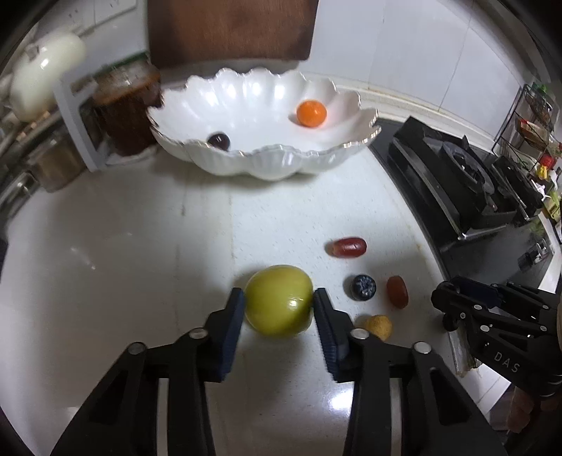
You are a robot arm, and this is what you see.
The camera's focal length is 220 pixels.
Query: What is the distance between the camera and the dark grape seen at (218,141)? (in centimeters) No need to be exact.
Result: 22 centimeters from the camera.
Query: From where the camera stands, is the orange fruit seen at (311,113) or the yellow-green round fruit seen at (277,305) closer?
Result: the yellow-green round fruit
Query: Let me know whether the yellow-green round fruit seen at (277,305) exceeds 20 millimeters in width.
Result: Yes
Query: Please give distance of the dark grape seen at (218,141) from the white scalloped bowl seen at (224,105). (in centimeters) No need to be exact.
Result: My estimate is 13 centimeters.
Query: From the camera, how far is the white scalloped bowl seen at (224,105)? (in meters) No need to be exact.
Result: It's about 0.29 meters away.
